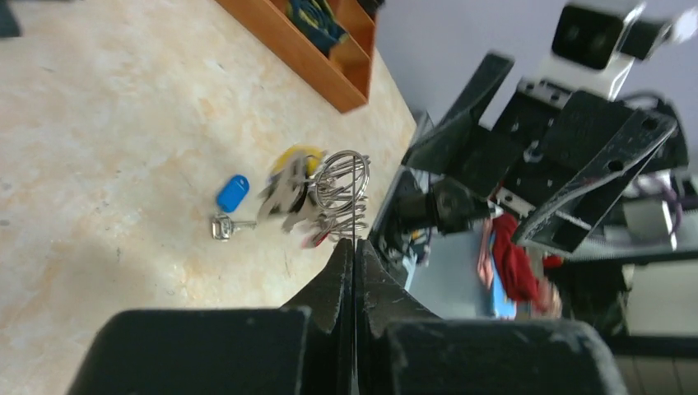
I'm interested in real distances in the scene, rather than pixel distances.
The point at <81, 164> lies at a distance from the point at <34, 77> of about 6.7 centimeters.
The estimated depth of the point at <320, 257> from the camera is 45.1 centimeters.
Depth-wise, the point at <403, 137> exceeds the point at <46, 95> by 45.7 centimeters.
